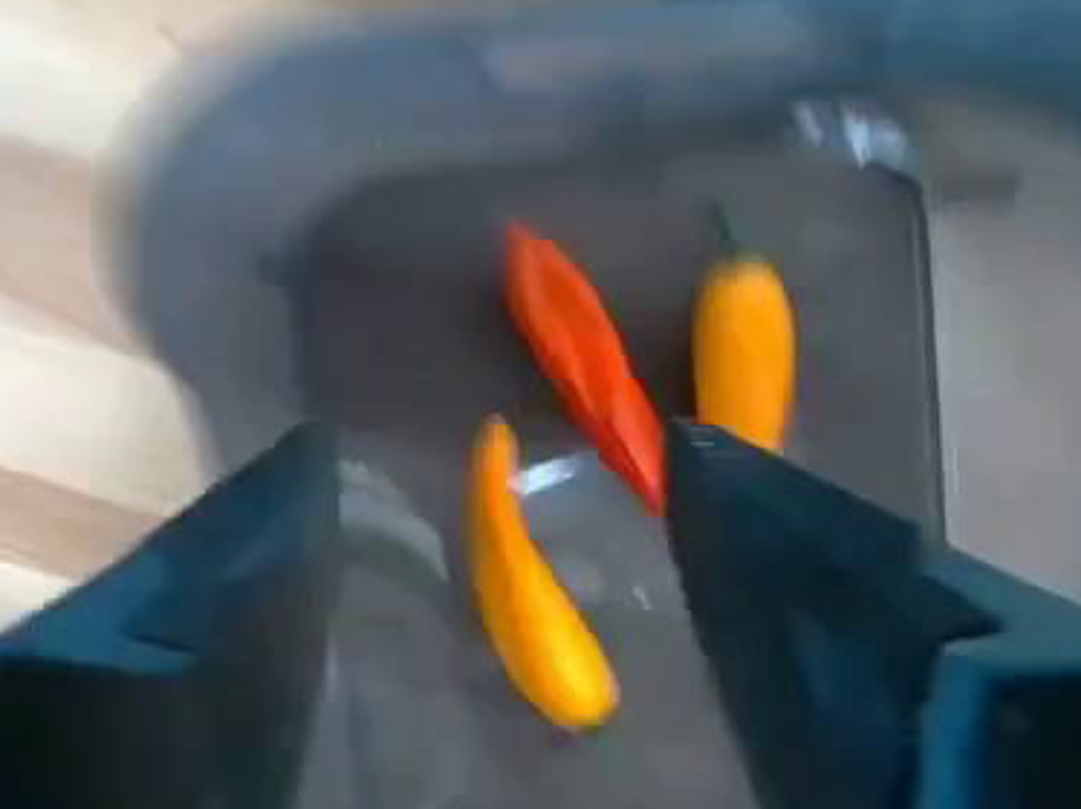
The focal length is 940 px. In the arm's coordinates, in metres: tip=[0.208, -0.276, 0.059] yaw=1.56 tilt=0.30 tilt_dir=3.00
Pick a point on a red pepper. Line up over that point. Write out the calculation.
Red pepper: pixel (582, 371)
Where the gripper would land: (477, 378)
Error right in the image ≈ 0.018 m
Error up in the image ≈ 0.002 m
Image right, in the arm's axes = (cos(yaw), sin(yaw)) = (cos(1.56), sin(1.56)) = (0.011, 1.000)
Image up, in the arm's axes = (-sin(yaw), cos(yaw)) = (-1.000, 0.011)
Move = error right × image right + error up × image up = 0.018 × (0.011, 1.000) + 0.002 × (-1.000, 0.011) = (-0.002, 0.018) m
New position = tip + move = (0.208, -0.276) + (-0.002, 0.018) = (0.206, -0.258) m
Length of the move = √((-0.002)² + 0.018²) = 0.018 m
Lined up to begin with (within 0.02 m)? 0.018 < 0.02, so yes
